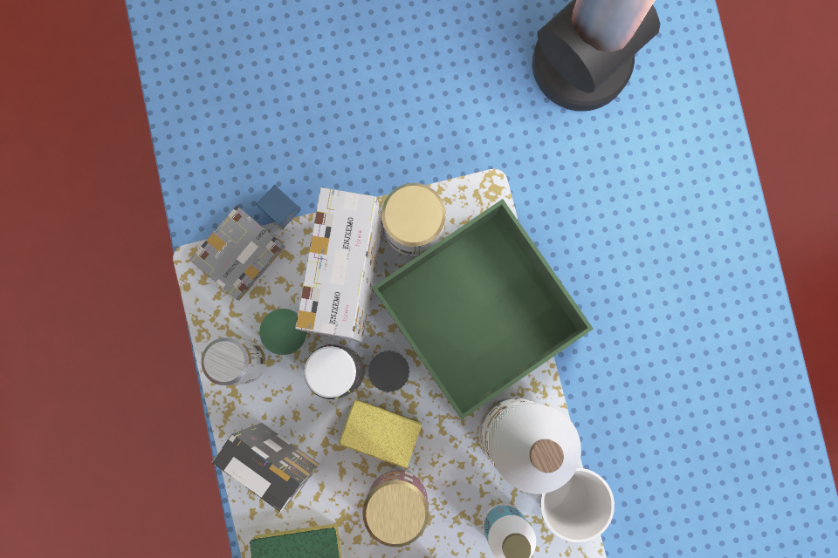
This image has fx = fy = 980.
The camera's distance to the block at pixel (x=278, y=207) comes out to 1199mm.
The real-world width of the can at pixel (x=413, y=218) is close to 71mm.
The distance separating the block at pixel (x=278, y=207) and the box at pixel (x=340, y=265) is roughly 203mm.
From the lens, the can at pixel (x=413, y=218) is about 1122mm away.
